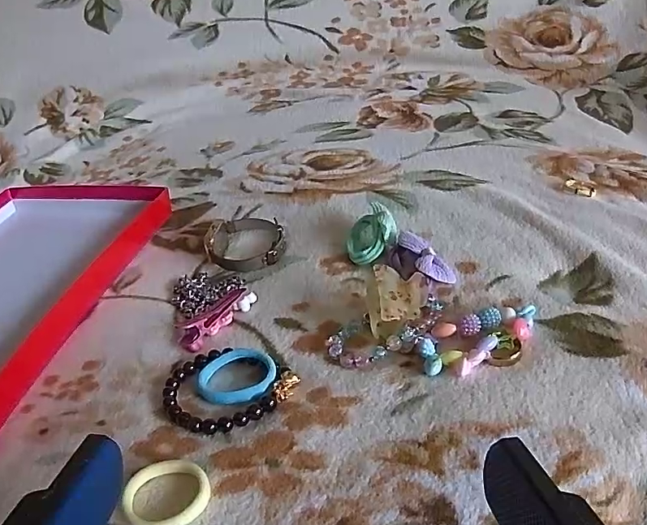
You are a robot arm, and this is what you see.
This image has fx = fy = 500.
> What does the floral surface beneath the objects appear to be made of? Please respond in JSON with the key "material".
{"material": "fabric"}
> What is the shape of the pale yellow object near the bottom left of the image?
A round ring
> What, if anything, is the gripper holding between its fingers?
Nothing
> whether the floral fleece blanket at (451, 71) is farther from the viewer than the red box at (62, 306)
Yes.
